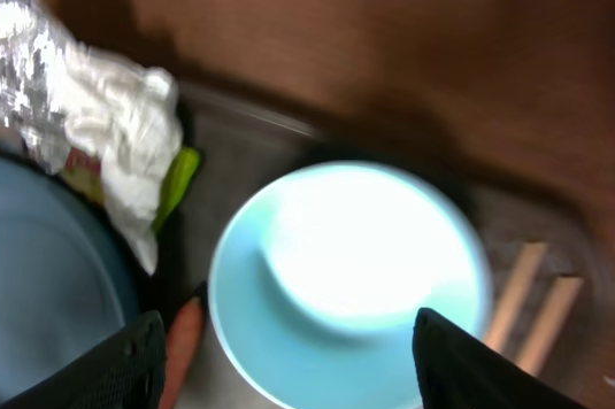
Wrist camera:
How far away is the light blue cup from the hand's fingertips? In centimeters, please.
roughly 11.9 cm
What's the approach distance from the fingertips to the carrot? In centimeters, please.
roughly 8.9 cm
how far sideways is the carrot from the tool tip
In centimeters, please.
5.4 cm left
